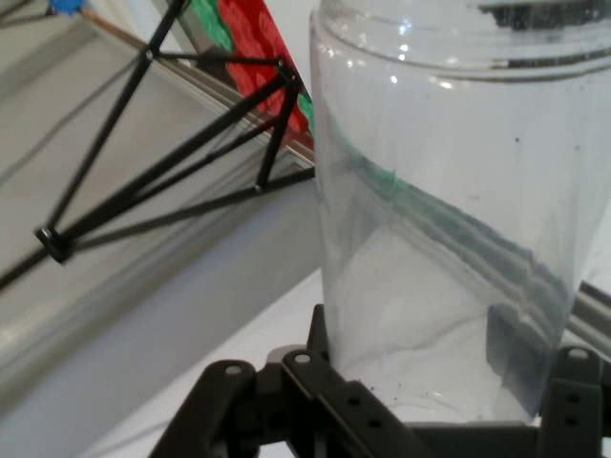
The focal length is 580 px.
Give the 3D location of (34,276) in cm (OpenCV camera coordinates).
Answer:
(-56.0, 9.8, 120.5)

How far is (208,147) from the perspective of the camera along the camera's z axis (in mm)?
1169

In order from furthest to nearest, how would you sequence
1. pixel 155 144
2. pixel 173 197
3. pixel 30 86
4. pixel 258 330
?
pixel 30 86 > pixel 155 144 > pixel 173 197 > pixel 258 330

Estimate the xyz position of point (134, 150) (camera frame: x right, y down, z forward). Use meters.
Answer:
(-0.479, -0.220, 1.620)

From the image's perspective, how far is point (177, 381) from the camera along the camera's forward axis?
0.921m

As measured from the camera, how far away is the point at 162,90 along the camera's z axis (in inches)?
71.23

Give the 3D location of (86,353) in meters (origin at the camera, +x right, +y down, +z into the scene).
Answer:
(-0.395, 0.225, 1.051)

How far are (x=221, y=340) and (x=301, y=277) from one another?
166mm

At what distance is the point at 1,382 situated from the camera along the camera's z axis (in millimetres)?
1067

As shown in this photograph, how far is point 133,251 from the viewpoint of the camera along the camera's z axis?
3.610 feet

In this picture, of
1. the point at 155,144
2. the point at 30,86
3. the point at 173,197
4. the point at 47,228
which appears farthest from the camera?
the point at 30,86

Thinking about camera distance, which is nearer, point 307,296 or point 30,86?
point 307,296

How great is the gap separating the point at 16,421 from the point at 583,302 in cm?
91.6

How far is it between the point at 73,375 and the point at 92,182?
2.324ft

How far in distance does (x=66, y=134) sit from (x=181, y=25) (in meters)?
0.896

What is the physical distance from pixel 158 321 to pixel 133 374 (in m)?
0.104

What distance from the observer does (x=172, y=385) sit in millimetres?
918

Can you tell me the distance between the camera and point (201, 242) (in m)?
1.128

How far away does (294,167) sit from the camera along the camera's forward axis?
1172 mm

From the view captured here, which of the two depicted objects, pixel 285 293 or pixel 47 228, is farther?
pixel 285 293

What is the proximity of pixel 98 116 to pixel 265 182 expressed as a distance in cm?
128.6

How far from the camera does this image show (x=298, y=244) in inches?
40.61

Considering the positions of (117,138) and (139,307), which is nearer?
(139,307)
